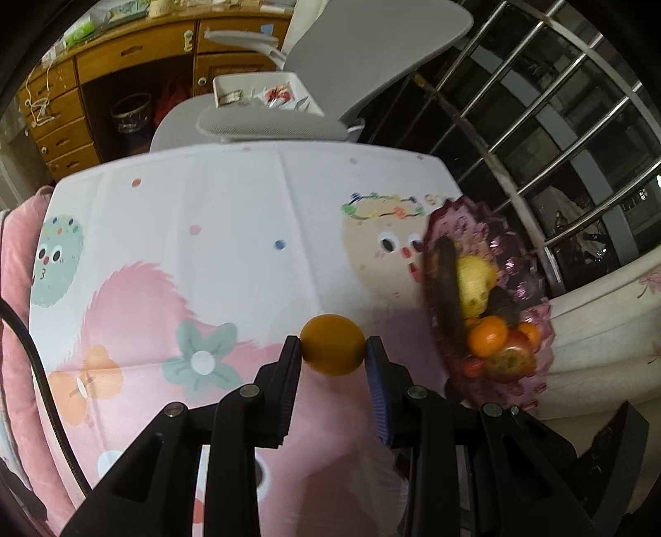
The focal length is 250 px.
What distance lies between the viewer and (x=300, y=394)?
0.207 metres

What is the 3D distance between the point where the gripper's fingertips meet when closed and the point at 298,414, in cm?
11.0

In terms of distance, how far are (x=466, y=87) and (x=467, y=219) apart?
0.423 metres

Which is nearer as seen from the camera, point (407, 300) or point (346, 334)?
point (346, 334)

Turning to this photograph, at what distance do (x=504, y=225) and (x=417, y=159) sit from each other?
0.634ft

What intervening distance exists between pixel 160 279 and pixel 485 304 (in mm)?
332

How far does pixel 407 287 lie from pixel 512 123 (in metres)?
0.442

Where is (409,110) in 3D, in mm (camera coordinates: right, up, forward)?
(234, 492, 590)

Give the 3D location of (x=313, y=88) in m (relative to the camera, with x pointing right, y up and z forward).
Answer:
(-0.037, 0.479, 0.502)

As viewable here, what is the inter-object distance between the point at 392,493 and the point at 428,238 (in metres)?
0.265

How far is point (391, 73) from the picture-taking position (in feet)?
1.062

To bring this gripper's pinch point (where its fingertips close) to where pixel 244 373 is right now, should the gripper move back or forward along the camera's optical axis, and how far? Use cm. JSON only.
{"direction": "forward", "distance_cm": 6.7}

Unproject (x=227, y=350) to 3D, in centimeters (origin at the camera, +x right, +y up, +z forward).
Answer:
(-8.7, -6.1, 20.0)

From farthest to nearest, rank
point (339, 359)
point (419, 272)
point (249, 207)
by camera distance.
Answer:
1. point (419, 272)
2. point (249, 207)
3. point (339, 359)

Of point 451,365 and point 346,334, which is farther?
point 451,365

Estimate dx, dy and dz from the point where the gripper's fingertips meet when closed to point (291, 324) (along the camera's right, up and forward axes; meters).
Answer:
(-0.033, -0.005, 0.097)

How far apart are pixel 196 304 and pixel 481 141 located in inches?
23.92

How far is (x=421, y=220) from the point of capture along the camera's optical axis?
0.334m

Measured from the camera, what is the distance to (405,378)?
0.300ft

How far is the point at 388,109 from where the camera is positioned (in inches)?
25.99

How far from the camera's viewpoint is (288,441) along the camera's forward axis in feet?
0.613

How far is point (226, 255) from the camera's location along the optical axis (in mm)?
230

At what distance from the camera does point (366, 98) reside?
37.2cm

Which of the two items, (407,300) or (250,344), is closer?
(250,344)

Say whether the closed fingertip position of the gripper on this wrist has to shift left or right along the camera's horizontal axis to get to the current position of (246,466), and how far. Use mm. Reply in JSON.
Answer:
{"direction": "left", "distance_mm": 21}

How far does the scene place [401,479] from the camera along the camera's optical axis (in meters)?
0.198

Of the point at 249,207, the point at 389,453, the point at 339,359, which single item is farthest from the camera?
the point at 249,207
